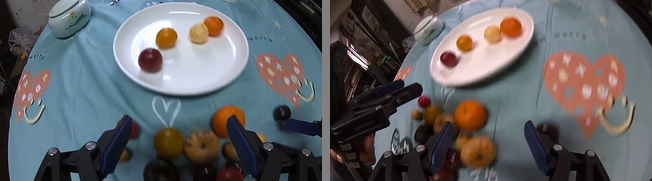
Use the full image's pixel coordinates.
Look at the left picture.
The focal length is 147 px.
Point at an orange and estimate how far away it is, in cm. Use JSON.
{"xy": [213, 26], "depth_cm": 27.3}
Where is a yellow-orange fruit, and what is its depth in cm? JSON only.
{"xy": [166, 38], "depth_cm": 25.0}
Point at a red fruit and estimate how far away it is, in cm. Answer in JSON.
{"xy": [150, 60], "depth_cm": 21.6}
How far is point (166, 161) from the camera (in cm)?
15.5
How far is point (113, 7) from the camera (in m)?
0.37
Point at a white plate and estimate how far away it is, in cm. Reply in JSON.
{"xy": [226, 81], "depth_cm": 19.8}
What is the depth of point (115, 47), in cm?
23.5
